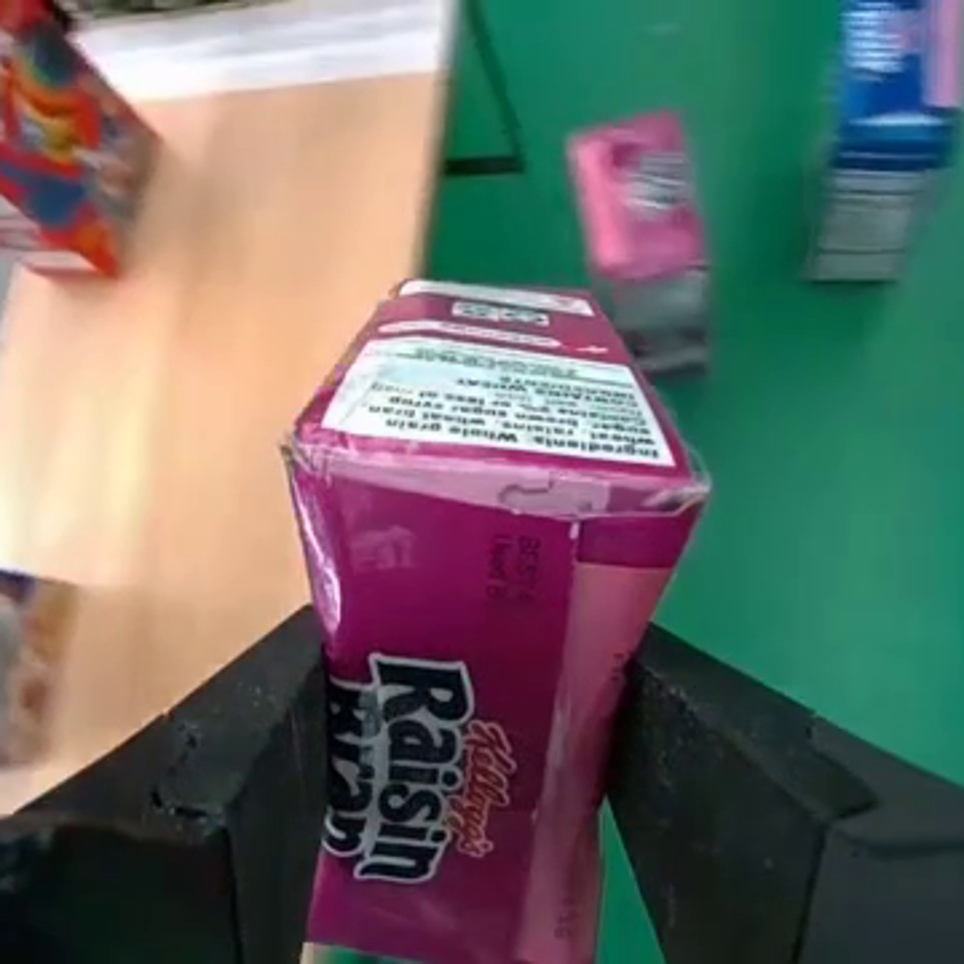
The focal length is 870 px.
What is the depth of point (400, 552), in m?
0.082
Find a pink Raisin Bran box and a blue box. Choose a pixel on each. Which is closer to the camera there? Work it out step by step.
Pink Raisin Bran box: pixel (499, 486), depth: about 7.7 cm
Blue box: pixel (909, 92), depth: about 31.0 cm
Comparison: 7.7 < 31.0
Closer: pink Raisin Bran box
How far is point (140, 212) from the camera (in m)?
0.383
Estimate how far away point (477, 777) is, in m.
0.092
